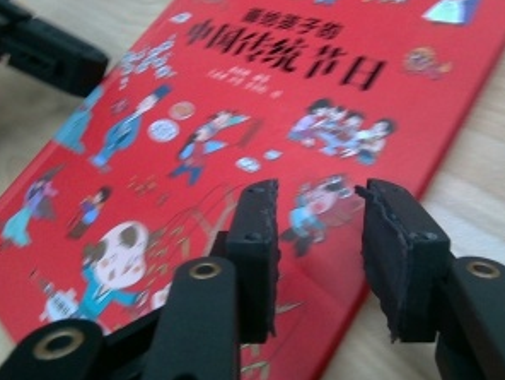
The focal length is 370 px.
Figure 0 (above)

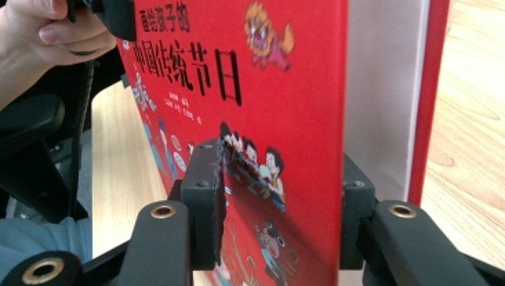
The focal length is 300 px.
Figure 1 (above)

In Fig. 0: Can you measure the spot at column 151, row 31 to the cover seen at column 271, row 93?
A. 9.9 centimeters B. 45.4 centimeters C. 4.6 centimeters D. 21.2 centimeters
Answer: A
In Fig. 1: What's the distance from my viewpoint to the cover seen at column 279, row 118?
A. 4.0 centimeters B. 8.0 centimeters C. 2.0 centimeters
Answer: B
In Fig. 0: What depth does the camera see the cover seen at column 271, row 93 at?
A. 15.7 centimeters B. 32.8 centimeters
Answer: A
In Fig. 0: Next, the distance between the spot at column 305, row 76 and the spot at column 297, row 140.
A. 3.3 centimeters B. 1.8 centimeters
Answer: A
